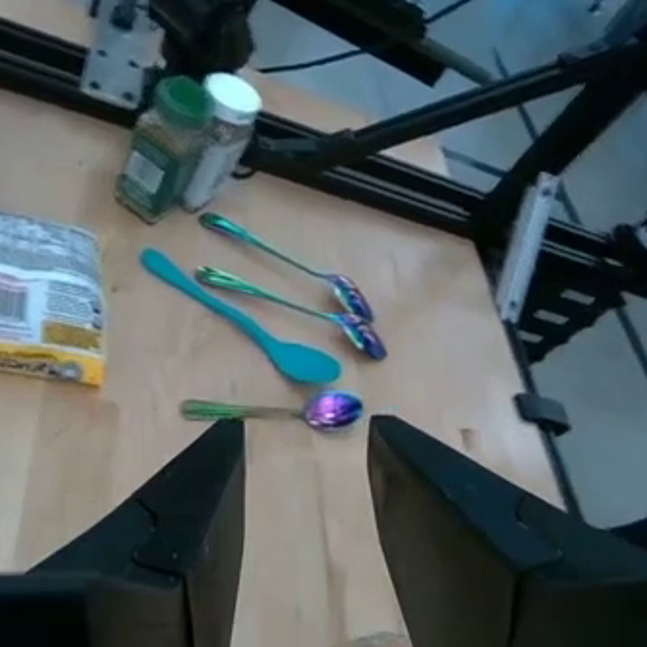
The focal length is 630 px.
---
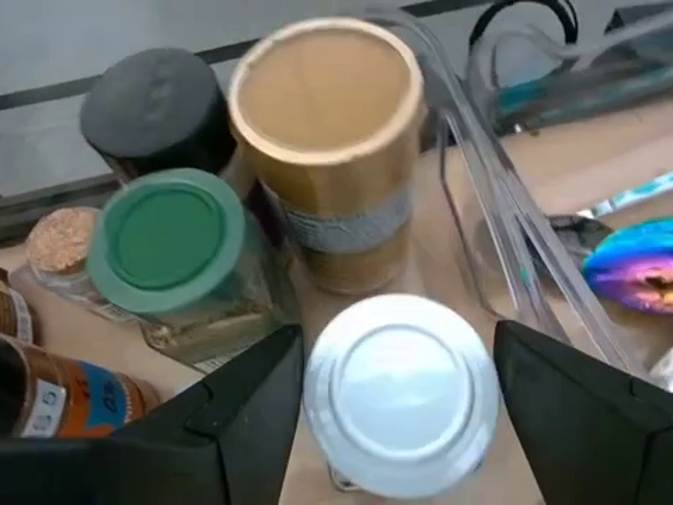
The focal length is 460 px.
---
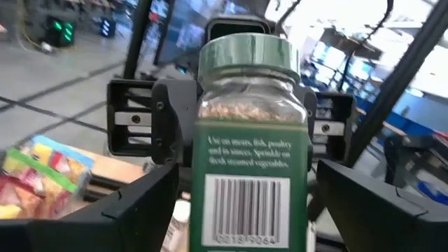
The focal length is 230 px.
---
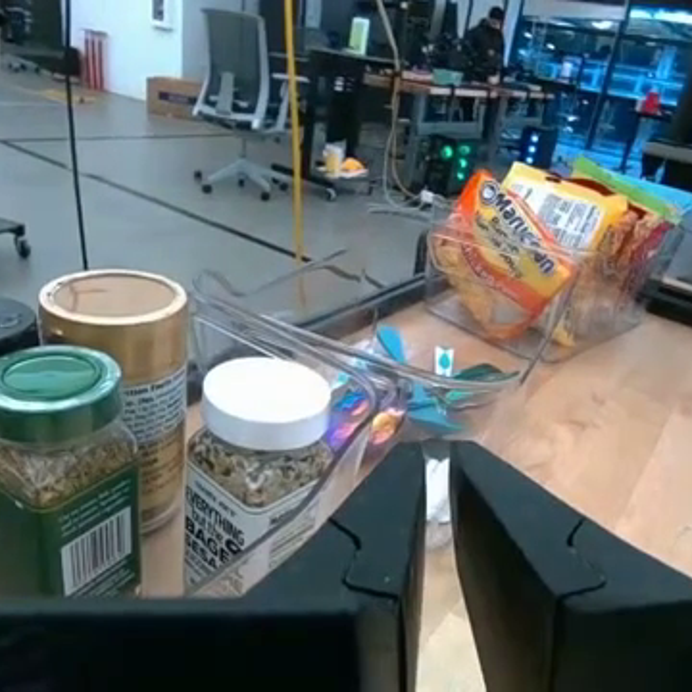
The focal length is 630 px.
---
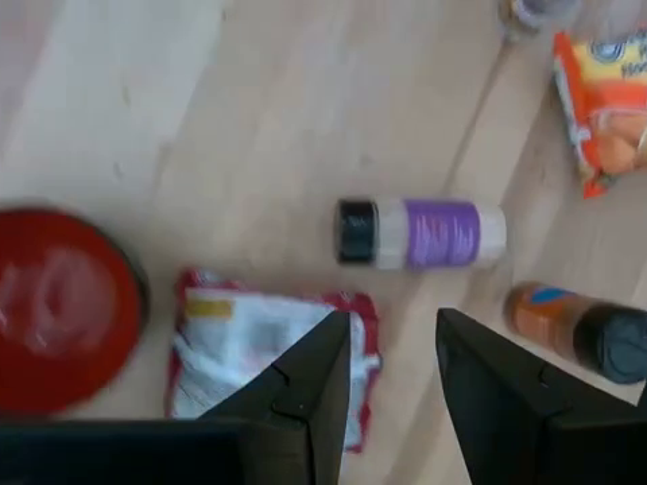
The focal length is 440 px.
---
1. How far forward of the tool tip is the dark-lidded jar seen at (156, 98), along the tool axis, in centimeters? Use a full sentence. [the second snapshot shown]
Ignoring sideways offset, the dark-lidded jar seen at (156, 98) is ahead of the fingertips along the gripper's pointing direction by 4.9 centimetres.
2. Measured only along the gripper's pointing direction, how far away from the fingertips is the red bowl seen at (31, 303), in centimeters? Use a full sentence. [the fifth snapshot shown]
Depth-wise, along the approach, the red bowl seen at (31, 303) lies in front of the fingers by 12.7 centimetres.
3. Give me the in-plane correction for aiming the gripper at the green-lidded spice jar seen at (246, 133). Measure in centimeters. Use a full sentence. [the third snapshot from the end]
Lining up the fingers on the green-lidded spice jar seen at (246, 133) means moving them 0.3 centimetres to the left and 2.6 centimetres up.
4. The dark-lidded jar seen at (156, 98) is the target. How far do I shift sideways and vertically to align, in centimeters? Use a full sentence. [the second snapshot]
In its own frame, the gripper should go toward the dark-lidded jar seen at (156, 98) by 7.0 centimetres to the left and 5.4 centimetres up.
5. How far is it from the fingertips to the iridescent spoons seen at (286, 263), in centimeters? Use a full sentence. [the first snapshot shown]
Measured from the fingertips, the iridescent spoons seen at (286, 263) are 44.4 centimetres away.
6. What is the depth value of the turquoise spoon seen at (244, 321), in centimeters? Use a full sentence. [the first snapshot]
In camera coordinates, the turquoise spoon seen at (244, 321) has a depth of 47.9 centimetres.
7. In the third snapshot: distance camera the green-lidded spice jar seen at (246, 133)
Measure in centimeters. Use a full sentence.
The z-distance from the camera to the green-lidded spice jar seen at (246, 133) is 8.1 centimetres.
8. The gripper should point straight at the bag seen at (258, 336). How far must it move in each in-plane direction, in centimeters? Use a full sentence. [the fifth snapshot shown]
Aiming the tool tip at the bag seen at (258, 336) without moving forward requires 6.6 centimetres to the left and 8.5 centimetres down.
